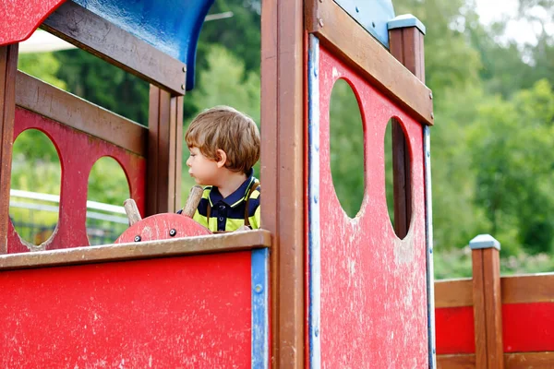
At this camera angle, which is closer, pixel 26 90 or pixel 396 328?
pixel 396 328

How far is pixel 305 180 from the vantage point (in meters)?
3.44

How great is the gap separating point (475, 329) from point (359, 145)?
87.7 feet

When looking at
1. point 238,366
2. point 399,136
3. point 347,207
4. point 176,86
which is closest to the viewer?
point 238,366

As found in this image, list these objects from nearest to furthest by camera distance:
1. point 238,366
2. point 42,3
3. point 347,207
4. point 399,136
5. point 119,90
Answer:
point 238,366
point 42,3
point 399,136
point 347,207
point 119,90

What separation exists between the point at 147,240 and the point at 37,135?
84.9 feet

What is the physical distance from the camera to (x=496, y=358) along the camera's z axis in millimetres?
7268

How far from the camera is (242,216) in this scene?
4.66 meters

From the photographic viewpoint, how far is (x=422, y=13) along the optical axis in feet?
123

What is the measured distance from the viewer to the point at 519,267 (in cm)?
2982

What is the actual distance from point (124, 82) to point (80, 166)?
38617 millimetres

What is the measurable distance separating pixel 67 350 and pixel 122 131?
104 inches

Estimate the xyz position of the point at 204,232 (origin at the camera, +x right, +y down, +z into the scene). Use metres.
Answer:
(-0.20, 0.14, 3.76)

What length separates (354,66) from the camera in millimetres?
4113

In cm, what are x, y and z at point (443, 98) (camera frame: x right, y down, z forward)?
(483, -250, 3897)

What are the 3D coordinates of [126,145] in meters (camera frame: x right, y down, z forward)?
(-0.70, -0.18, 6.30)

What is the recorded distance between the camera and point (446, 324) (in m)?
7.60

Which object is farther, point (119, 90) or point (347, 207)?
point (119, 90)

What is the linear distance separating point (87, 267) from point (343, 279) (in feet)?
2.33

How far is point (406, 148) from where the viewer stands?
507 centimetres

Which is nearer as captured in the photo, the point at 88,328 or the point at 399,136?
the point at 88,328

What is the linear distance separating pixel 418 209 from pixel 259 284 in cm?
181

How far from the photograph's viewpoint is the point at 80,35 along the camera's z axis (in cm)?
519
